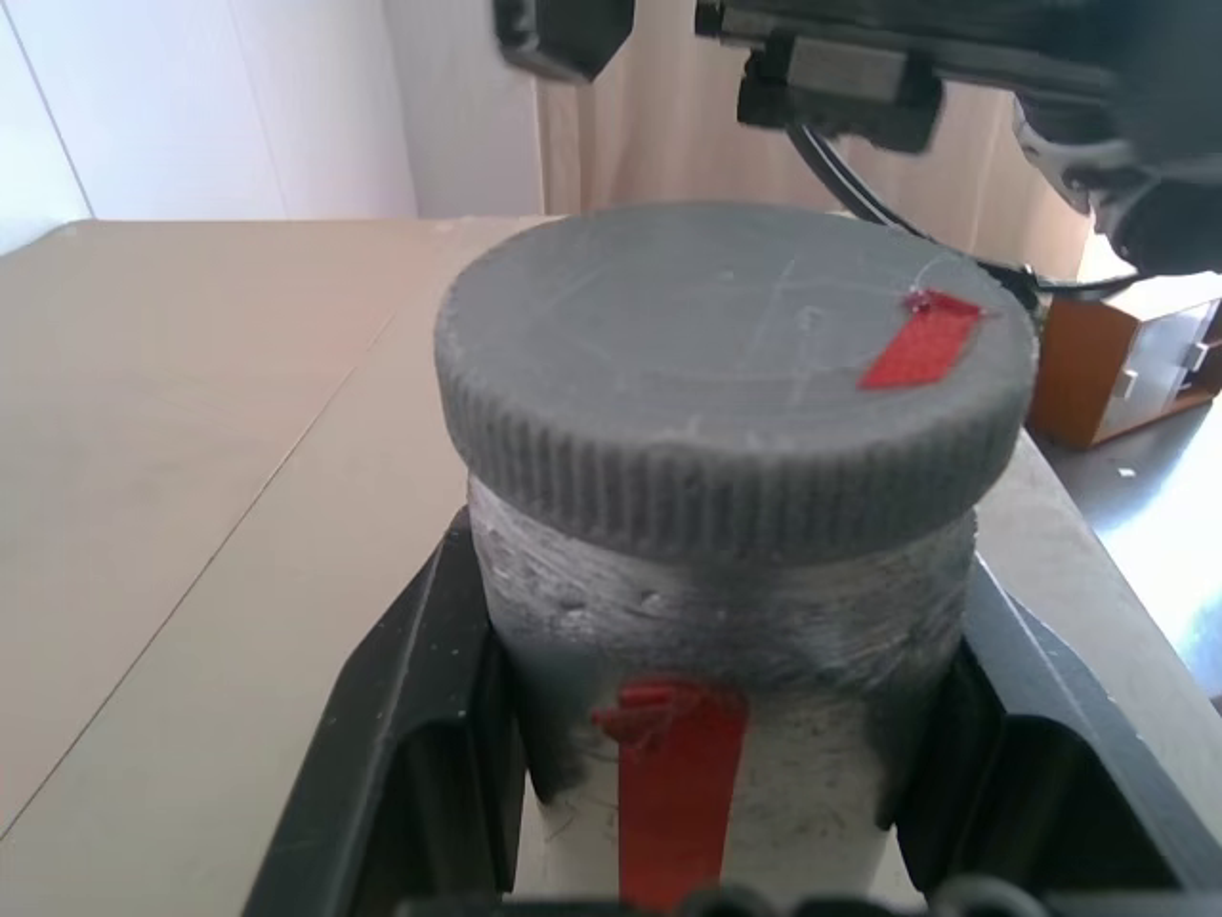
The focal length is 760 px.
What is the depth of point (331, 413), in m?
0.437
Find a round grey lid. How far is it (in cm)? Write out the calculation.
Position in the image: (760, 314)
Edge pixels: (442, 383), (1032, 383)
Size in pixels = 1032 - 442 = 590 px
True size ≈ 4.4 cm
Distance = focal length × true size / size in pixels = 760 × 4.4 / 590 = 5.7 cm
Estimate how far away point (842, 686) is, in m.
0.058
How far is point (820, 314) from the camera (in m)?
0.060
